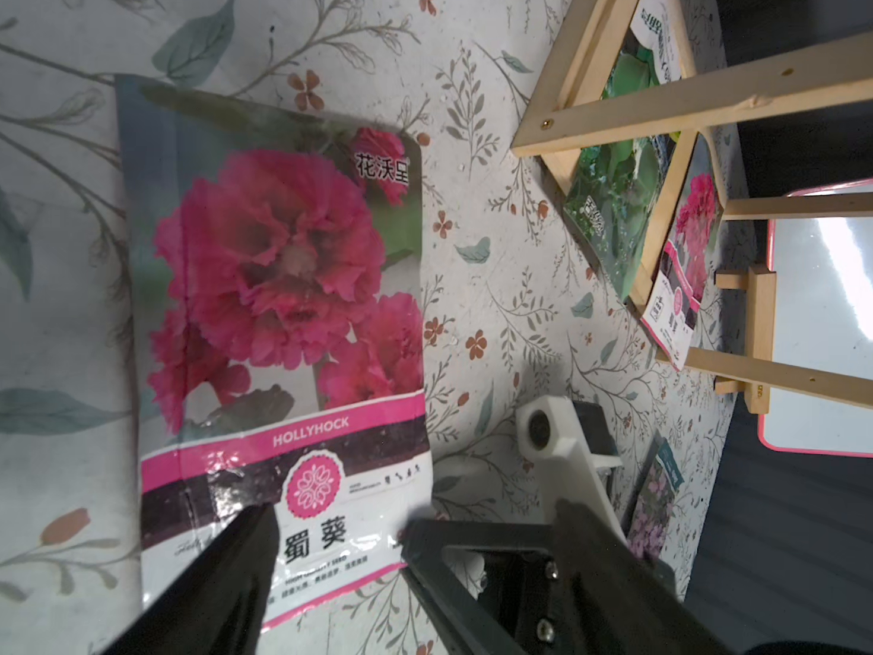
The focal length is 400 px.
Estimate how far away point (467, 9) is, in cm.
19.2
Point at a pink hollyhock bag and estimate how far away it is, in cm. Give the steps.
Position in the image: (278, 201)
Edge pixels: (267, 107), (294, 615)
Size in pixels = √((294 − 267)² + (615 − 107)²) = 509 px
Physical size ≈ 17.7 cm
Distance from the camera = focal length × physical size / size in pixels = 400 × 17.7 / 509 = 13.9 cm
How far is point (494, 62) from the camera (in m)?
0.21
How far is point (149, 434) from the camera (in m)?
0.12
